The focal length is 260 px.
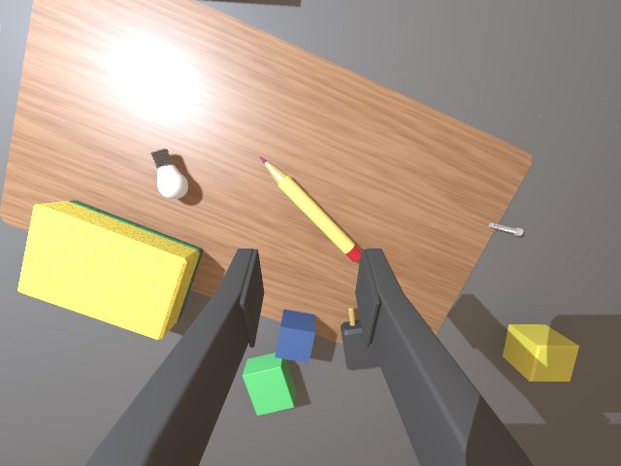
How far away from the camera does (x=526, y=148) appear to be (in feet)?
0.658

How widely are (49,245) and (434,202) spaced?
28.0 cm

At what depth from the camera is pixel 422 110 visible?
0.193m

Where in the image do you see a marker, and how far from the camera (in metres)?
(314,213), 0.198 metres

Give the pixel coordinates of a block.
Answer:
(296, 336)

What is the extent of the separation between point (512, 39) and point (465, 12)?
3.9 cm

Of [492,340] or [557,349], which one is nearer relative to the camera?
[557,349]

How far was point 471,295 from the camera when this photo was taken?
0.226 m

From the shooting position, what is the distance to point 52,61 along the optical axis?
0.608ft

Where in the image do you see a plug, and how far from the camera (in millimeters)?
(356,346), 215 millimeters

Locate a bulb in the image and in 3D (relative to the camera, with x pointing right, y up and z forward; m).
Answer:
[169, 176], at (-0.099, 0.040, 0.185)

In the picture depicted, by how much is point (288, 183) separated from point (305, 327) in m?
0.111

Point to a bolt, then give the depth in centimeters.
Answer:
(506, 229), 20.8 centimeters

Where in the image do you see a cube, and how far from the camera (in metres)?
[539, 352], 0.201 metres

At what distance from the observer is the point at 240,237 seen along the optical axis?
0.213 metres

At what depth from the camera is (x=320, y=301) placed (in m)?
0.225

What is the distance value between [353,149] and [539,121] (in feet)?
0.456

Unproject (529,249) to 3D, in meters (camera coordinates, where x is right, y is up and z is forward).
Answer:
(0.180, -0.013, 0.217)

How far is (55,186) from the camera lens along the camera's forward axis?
8.02 inches

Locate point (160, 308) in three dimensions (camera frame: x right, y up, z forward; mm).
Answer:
(-109, -54, 191)

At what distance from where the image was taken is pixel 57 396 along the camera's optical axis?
24.5 cm

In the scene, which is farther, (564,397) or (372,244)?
(564,397)

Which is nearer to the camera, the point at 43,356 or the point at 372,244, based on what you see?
the point at 372,244
